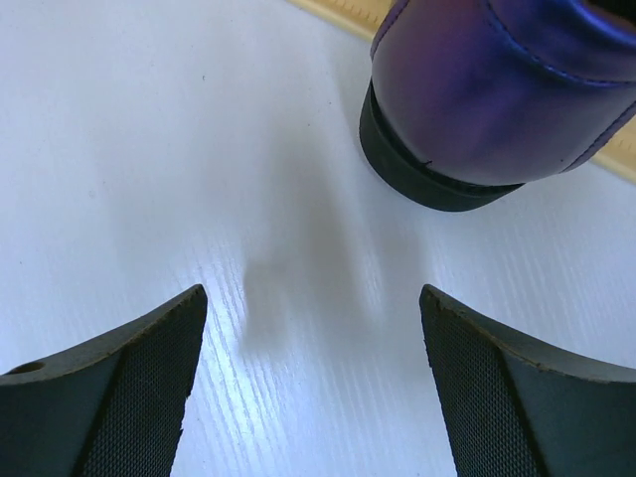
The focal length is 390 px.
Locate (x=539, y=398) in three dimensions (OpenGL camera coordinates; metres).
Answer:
(0.040, -0.029, -0.069)

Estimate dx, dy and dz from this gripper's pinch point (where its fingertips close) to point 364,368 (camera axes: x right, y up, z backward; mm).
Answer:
(24, -38, -27)

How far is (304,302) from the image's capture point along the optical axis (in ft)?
0.58

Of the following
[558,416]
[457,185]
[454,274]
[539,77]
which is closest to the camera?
[558,416]

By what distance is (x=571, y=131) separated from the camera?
0.10m

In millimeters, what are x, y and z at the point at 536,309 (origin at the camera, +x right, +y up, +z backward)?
(98, -31, -171)

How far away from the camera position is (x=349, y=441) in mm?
176

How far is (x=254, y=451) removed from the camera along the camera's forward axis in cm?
17.9

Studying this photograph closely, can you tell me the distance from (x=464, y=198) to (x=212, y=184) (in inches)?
4.39

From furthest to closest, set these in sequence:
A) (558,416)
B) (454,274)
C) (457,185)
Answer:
(454,274) → (457,185) → (558,416)

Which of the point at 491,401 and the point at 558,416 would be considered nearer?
the point at 558,416

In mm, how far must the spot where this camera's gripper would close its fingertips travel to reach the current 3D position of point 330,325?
35

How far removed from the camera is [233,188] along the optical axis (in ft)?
0.59

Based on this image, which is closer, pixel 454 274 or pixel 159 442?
pixel 159 442

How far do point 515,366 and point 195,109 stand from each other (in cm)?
16.7

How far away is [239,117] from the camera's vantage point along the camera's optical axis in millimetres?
181

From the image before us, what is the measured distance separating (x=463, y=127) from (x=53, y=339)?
202 mm

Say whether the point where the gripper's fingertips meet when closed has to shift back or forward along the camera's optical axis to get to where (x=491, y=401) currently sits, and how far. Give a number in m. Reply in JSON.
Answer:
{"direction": "back", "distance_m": 0.061}

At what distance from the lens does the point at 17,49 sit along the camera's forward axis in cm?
18.9

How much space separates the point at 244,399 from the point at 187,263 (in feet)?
0.23

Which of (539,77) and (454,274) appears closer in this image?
(539,77)

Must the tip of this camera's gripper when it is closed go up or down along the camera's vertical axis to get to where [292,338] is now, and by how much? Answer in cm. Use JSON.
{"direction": "down", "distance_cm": 2.5}

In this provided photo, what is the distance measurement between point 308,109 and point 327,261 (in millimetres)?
71

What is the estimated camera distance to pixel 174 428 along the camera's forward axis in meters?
0.12

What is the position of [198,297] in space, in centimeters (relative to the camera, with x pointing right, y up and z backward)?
(-4.2, -2.1, -13.8)

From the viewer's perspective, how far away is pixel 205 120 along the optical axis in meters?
0.18

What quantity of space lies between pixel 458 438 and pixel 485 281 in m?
0.08
